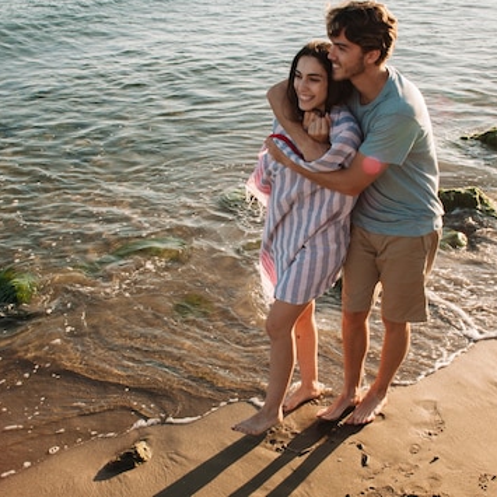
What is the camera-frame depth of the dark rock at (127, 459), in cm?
421.1
